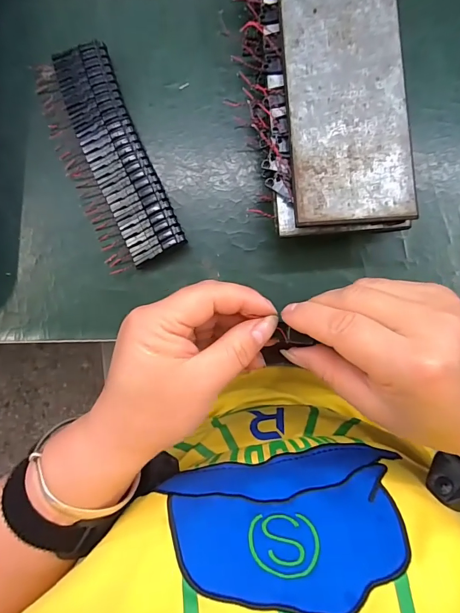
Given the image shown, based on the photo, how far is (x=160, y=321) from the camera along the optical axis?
19.4cm

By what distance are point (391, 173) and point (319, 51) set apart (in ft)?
0.280

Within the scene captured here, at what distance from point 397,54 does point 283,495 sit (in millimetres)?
270

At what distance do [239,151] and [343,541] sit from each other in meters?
0.249

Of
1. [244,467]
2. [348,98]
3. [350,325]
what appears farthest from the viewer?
[244,467]

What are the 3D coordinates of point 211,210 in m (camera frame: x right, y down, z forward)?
(-0.013, -0.069, 0.269)

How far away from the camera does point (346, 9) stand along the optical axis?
22.4 cm

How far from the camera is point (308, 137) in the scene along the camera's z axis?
0.222 metres

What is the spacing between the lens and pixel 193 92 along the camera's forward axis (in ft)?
0.890

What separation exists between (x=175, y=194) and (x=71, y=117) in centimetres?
8.8

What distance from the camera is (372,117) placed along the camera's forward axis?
0.222m

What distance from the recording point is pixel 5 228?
267 mm

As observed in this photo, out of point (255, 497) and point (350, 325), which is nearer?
point (350, 325)

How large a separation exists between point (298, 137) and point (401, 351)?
0.439 feet

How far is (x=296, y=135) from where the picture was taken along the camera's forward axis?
222mm

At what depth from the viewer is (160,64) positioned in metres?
0.273

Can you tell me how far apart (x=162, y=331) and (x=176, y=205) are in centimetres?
11.4

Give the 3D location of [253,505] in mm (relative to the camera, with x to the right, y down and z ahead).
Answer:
(14, 115, 228)

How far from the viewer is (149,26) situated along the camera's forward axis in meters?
0.274

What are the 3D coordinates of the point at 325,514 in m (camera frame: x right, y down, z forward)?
(0.054, 0.118, 0.224)

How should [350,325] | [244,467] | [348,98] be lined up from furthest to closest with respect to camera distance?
[244,467] > [348,98] > [350,325]

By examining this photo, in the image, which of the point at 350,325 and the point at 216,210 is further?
the point at 216,210

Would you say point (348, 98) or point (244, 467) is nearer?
point (348, 98)
